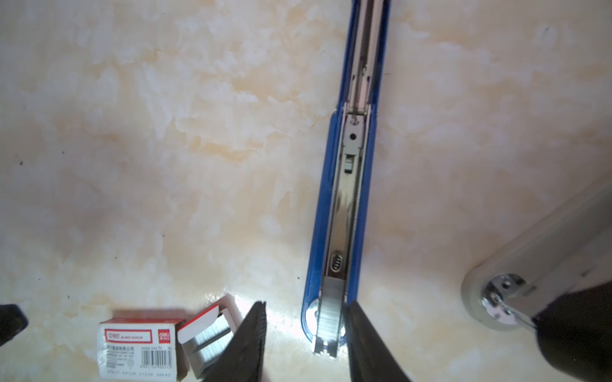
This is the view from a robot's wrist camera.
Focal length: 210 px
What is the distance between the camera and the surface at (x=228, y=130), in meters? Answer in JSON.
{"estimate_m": 0.167}
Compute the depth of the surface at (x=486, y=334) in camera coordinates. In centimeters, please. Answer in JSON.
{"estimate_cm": 13.8}
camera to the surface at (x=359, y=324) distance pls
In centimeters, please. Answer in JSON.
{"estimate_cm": 7.7}
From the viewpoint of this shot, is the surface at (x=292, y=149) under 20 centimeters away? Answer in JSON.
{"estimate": true}
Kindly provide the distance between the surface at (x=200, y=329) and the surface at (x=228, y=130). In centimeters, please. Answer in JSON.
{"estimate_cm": 14.1}
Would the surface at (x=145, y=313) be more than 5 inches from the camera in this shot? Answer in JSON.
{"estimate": true}
